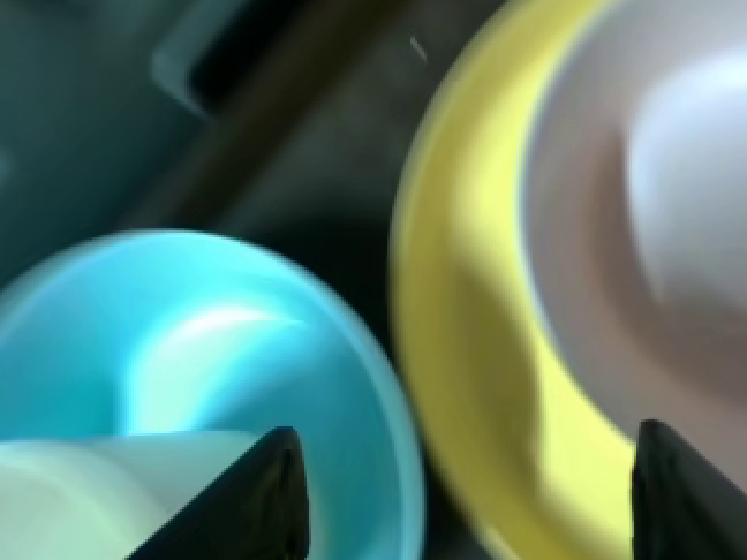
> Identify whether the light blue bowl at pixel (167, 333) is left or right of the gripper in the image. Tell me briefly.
Easy: left.
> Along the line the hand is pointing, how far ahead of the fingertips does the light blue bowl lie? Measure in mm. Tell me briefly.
Estimated 105 millimeters.
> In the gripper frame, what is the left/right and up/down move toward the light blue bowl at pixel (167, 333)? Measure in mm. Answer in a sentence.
It's 81 millimeters left and 46 millimeters down in the gripper's frame.
